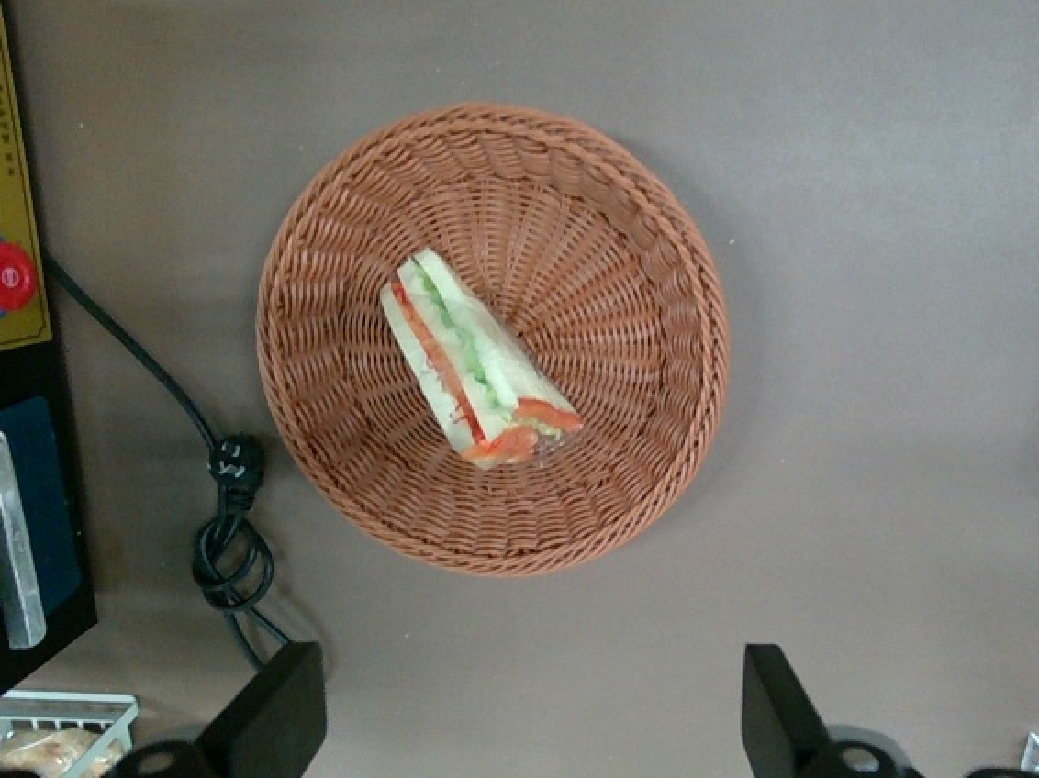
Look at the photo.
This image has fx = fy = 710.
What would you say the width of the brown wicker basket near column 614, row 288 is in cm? 29.2 cm
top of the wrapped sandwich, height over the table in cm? 12.0 cm
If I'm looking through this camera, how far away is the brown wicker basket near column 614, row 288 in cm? 46.4 cm
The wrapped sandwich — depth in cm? 38.6 cm
